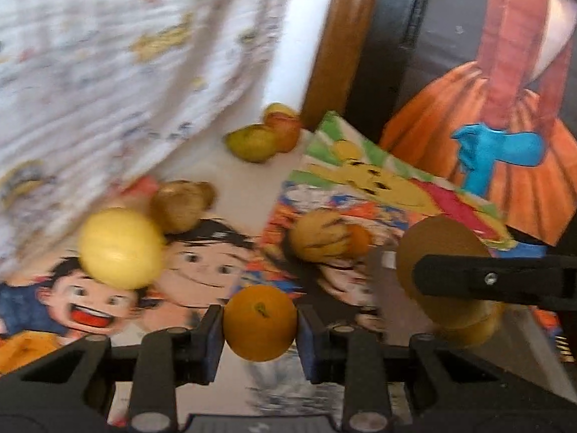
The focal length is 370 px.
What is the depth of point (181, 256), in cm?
29.5
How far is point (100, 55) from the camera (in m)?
0.179
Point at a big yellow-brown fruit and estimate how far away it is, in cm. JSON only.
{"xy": [260, 318], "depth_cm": 12.7}
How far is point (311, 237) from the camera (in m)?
0.309
